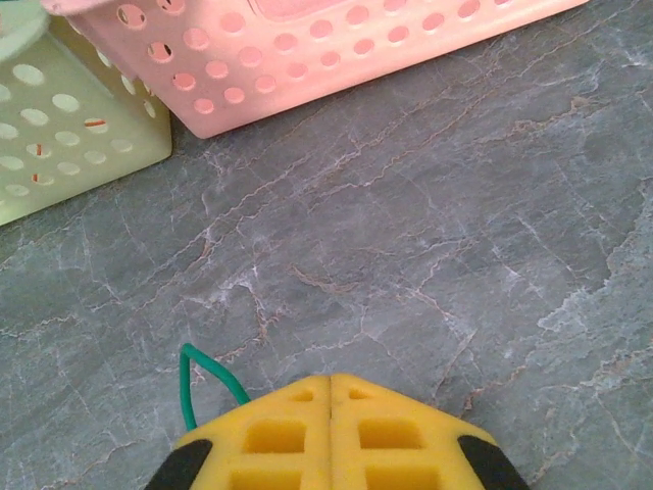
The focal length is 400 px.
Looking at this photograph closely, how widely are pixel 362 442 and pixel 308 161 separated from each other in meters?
0.132

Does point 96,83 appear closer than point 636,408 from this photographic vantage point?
No

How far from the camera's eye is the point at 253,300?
6.43 inches

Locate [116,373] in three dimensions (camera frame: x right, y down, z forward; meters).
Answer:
(-0.091, 0.056, 0.168)

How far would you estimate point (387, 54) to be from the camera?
0.559 ft

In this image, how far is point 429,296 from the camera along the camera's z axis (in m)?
0.145

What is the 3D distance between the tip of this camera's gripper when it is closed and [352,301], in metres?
0.061

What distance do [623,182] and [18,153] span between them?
24.3 centimetres

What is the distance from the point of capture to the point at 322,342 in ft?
0.490

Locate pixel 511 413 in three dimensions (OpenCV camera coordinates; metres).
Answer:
(0.057, 0.054, 0.125)

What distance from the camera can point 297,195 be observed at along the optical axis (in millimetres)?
177

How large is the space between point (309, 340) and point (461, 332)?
5.5 cm

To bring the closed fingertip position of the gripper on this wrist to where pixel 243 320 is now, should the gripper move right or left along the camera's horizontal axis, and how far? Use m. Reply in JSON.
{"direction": "left", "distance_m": 0.036}

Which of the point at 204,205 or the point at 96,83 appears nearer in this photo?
the point at 96,83

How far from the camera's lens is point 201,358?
0.156 m

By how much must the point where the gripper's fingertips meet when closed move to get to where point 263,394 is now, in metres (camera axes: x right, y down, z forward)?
(-0.025, 0.022, 0.055)

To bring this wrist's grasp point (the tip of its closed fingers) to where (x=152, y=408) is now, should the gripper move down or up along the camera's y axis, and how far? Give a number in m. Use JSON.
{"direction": "down", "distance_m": 0.031}

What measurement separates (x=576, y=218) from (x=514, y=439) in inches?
3.09

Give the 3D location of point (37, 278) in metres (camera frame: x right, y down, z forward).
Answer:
(-0.148, 0.018, 0.200)

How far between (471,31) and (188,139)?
145mm

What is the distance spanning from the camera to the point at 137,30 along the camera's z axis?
134 millimetres

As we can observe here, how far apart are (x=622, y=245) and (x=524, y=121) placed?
0.060m

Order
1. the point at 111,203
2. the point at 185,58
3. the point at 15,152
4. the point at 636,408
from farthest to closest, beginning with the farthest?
the point at 111,203, the point at 15,152, the point at 185,58, the point at 636,408

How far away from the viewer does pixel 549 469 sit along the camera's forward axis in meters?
0.117

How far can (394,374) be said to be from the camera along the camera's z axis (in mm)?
139

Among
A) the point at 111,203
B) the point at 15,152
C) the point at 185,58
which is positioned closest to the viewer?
the point at 185,58
